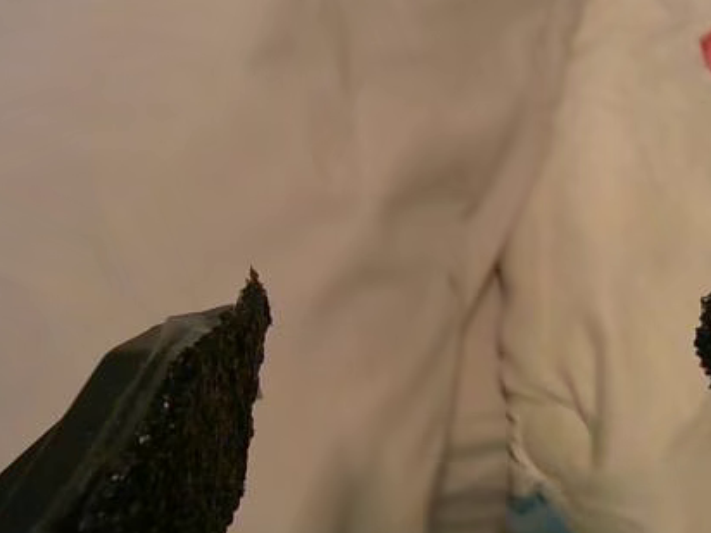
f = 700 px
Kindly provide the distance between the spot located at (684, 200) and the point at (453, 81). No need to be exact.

11 centimeters.

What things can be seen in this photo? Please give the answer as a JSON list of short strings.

["pale wrinkled fabric", "gripper finger with a rough surface", "tip of another rough gripper finger at the right edge", "small red patch", "small blue patch"]

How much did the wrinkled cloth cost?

Can't tell from the photo.

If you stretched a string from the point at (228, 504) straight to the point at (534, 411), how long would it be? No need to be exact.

20 centimeters.

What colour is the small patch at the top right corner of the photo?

The small patch in the top right corner is red.

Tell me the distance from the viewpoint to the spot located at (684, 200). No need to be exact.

29 centimeters.

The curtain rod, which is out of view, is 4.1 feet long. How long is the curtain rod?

4.1 feet

